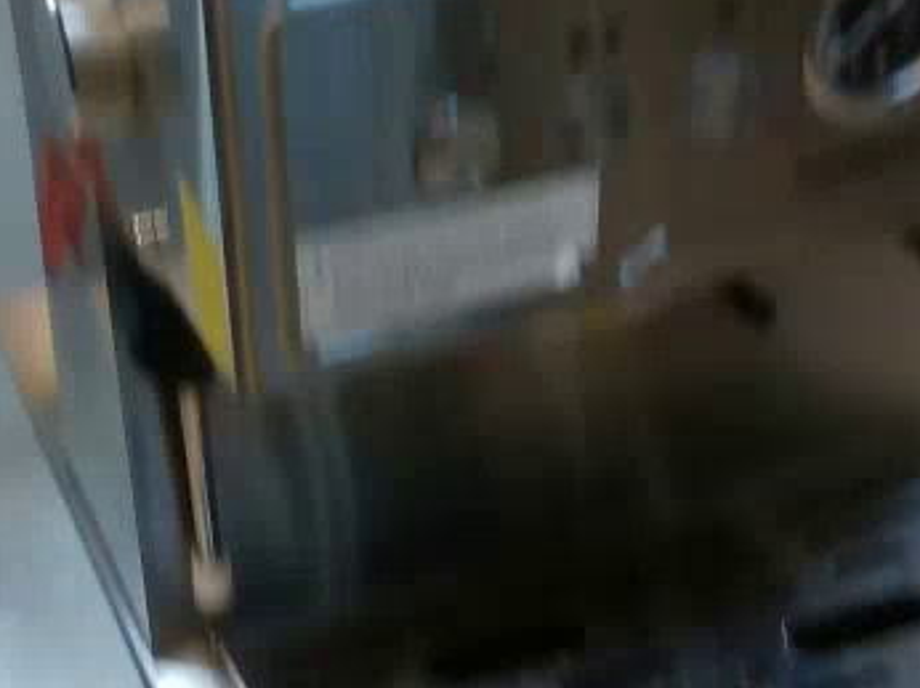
Q: If we cropped this photo down to only its right half, would the round gauge at <900, 6> still be in it?
A: yes
Q: Which side of the round gauge at <900, 6>, left or right from the camera's view, can a gripper come in from sideways with no risk of bumping the white label at <426, 264>?
A: right
Q: Reading the picture upward from its lower edge, which comes last, the white label at <426, 264> or the round gauge at <900, 6>?
A: the round gauge
